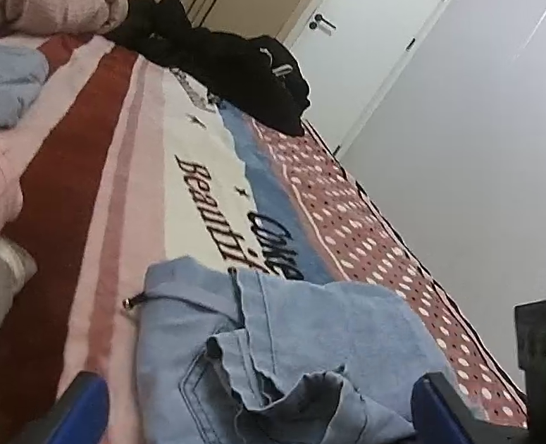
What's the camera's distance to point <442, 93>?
Around 8.5 ft.
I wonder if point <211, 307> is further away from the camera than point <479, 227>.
Nope.
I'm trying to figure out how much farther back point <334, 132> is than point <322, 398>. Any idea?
Around 9.8 ft.
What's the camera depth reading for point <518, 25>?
Around 7.1 ft.
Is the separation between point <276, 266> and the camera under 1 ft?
Nope.
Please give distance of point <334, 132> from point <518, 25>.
Around 5.2 ft.
